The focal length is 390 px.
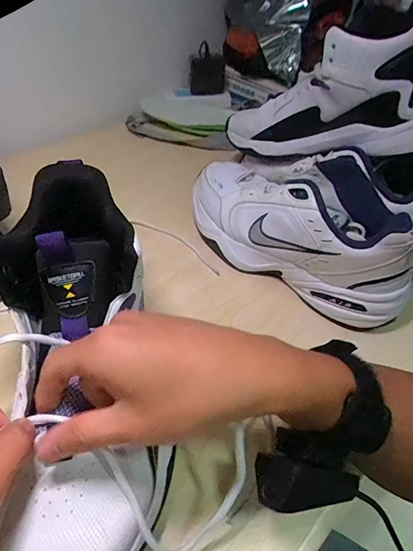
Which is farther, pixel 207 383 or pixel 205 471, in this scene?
pixel 205 471

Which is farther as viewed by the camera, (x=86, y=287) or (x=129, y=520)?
(x=86, y=287)

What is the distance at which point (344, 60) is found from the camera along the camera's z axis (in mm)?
361

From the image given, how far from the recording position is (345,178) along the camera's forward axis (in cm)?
40.3

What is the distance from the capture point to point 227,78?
0.762 m

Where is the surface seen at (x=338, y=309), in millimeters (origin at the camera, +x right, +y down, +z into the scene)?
(131, 34, 383)

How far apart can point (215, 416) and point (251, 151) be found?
386mm

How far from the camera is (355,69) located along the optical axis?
359 mm

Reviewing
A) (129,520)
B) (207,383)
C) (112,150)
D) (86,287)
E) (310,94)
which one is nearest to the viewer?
(207,383)

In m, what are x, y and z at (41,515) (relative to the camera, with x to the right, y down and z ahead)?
(-0.091, 0.132, 0.213)

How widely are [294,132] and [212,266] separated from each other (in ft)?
0.623

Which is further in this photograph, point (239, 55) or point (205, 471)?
point (239, 55)

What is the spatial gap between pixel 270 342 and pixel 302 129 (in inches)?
12.38

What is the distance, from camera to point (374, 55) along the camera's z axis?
344 mm

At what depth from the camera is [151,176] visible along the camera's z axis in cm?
56.3

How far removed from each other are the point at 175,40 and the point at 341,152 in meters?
0.429

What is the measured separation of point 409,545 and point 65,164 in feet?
1.767

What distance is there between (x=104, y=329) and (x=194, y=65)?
651 millimetres

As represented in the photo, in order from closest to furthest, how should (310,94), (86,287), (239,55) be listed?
(86,287)
(310,94)
(239,55)

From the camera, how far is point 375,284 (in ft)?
1.161

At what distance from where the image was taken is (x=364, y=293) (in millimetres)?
362

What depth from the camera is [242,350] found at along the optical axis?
21.4cm

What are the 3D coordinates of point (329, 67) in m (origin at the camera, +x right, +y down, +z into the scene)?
(0.120, -0.203, 0.377)
